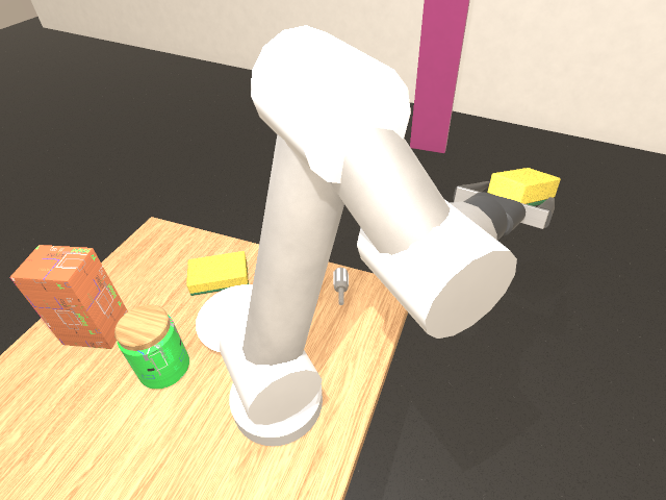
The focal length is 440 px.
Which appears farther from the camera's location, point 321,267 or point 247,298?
point 247,298

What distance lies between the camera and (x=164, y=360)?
0.64 metres

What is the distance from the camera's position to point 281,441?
59.4cm

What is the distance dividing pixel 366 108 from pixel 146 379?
530mm

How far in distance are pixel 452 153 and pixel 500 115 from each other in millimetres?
506

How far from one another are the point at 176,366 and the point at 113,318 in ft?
0.53

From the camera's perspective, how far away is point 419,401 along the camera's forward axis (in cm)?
134.0

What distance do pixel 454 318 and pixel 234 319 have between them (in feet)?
1.55

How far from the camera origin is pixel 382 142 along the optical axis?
14.27 inches

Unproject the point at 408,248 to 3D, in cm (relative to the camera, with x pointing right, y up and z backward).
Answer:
(6.6, 0.1, -38.0)

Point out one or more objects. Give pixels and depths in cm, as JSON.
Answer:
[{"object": "screwdriver", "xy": [340, 283], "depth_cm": 79.0}, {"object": "sponge", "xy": [216, 273], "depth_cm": 81.3}, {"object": "box", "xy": [72, 295], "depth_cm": 64.0}, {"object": "jar", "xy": [152, 346], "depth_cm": 61.0}]

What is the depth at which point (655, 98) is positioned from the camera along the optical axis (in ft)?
7.14

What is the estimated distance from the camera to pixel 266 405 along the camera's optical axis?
0.54 metres

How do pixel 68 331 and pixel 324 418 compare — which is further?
pixel 68 331

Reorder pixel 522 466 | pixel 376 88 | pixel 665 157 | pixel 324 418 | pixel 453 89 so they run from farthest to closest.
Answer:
pixel 665 157 > pixel 453 89 > pixel 522 466 > pixel 324 418 > pixel 376 88

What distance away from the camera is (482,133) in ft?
8.29

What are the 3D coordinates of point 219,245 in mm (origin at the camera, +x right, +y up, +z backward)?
(-239, 10, -916)

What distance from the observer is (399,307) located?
30.63 inches
